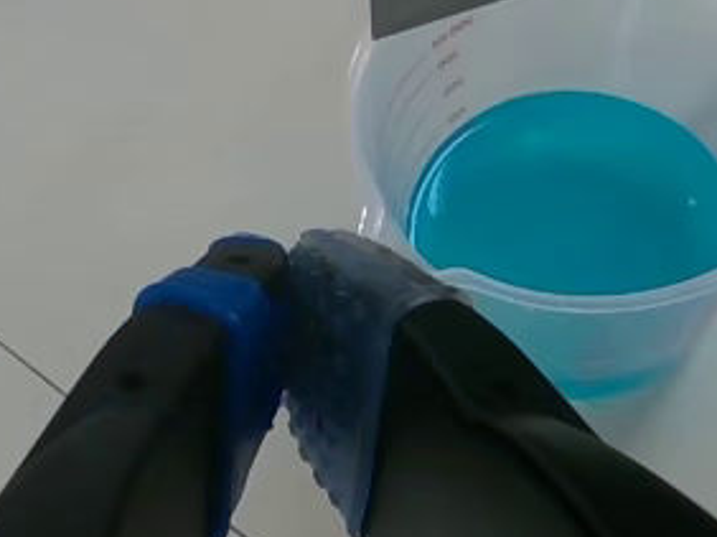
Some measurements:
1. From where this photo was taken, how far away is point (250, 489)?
approximately 26.8 cm
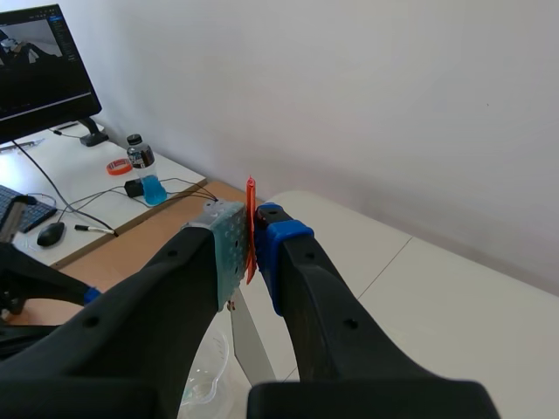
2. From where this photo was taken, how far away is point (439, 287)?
approximately 48.1 cm
